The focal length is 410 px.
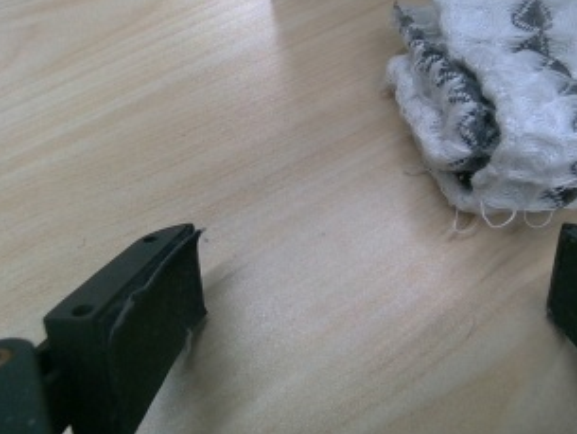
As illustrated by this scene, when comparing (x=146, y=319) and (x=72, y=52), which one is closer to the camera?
(x=146, y=319)

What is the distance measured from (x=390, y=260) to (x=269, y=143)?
53 millimetres

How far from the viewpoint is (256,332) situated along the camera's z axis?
101mm

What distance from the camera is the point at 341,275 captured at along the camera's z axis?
0.347 ft

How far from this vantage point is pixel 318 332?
0.326ft

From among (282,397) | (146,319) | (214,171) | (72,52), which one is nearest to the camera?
(146,319)

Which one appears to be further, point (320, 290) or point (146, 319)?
point (320, 290)

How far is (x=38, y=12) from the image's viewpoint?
17.0 centimetres

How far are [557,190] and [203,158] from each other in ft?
0.320

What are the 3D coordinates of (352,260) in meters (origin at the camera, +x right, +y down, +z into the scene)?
(0.017, 0.011, 0.107)

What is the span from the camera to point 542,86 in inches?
3.62

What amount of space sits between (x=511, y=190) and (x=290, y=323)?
0.208 feet

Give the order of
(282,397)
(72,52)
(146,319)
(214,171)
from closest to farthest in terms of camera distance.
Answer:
(146,319) < (282,397) < (214,171) < (72,52)

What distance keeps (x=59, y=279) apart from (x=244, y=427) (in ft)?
0.203

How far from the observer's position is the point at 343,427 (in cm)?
8.9

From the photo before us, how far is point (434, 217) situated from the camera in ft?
0.364

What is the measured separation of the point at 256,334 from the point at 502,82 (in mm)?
85

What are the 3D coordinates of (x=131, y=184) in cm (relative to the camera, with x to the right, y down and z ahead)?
(-4.6, -0.9, 12.6)

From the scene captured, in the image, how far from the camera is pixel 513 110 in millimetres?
89

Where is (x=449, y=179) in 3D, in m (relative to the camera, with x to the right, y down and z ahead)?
(0.044, -0.010, 0.108)

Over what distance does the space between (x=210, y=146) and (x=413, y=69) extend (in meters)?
0.065

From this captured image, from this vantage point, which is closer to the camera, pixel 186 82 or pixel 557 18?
pixel 557 18

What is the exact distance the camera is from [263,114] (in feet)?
0.442
